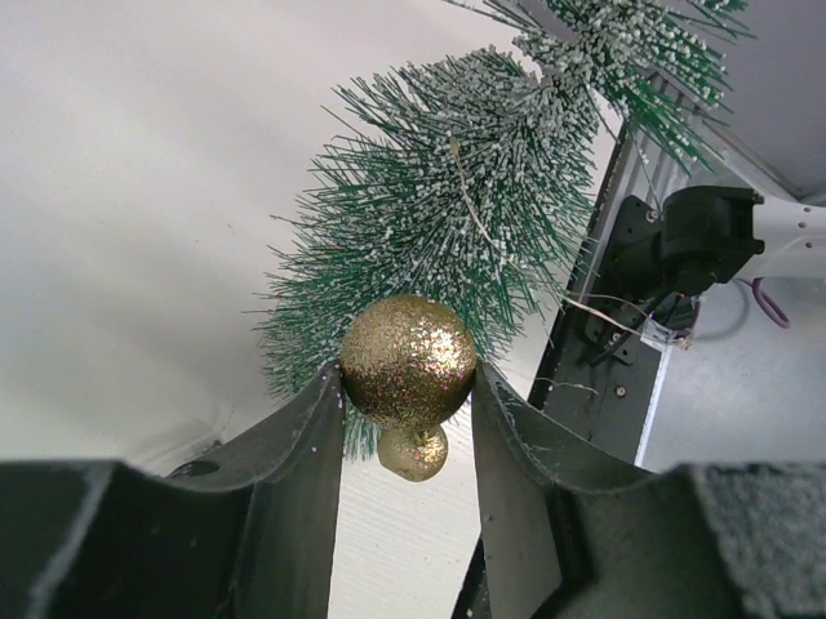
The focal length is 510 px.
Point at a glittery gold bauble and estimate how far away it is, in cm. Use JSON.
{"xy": [408, 351], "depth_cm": 12.7}
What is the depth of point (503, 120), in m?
0.128
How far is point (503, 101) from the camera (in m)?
0.127
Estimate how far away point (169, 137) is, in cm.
42.1
